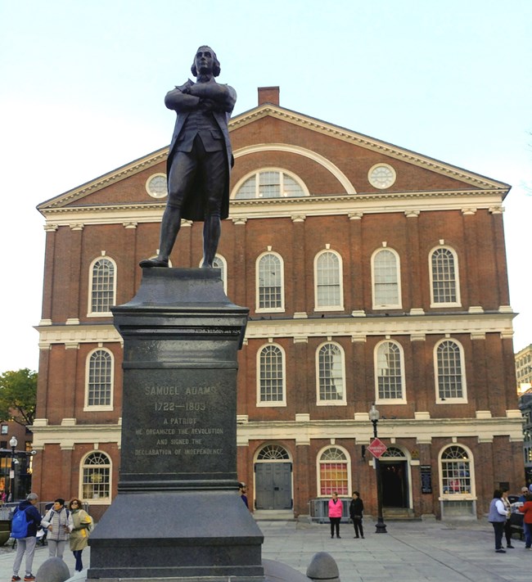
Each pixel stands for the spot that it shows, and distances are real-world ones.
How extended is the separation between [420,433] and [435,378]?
109 inches

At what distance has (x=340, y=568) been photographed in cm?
1717

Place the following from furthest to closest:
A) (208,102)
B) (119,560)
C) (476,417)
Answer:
(476,417), (208,102), (119,560)

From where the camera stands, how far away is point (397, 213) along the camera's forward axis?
39188mm

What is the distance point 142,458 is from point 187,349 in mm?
1193

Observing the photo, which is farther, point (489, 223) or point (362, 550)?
point (489, 223)

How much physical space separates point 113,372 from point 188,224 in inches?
334

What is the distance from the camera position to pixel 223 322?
8.00 metres

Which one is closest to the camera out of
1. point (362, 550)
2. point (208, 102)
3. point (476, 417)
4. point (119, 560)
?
point (119, 560)

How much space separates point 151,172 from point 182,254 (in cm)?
504

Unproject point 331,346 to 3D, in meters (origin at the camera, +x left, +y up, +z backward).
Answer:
(-3.23, -2.77, -38.00)

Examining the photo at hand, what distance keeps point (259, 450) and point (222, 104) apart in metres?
30.2

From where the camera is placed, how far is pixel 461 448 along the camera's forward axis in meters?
36.7

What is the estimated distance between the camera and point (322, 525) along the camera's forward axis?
3397cm

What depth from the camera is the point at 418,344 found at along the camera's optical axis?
123ft

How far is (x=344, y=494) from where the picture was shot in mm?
36281

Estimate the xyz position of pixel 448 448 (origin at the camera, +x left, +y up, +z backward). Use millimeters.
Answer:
(-8769, -7572, -36656)

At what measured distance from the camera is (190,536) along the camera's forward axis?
280 inches

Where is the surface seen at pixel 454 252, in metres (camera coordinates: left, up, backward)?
(-9.53, 1.94, -38.62)

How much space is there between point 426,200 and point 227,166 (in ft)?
103

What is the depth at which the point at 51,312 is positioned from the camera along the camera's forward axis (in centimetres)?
3975

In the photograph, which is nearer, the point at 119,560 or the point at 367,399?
the point at 119,560

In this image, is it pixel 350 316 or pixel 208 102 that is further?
pixel 350 316
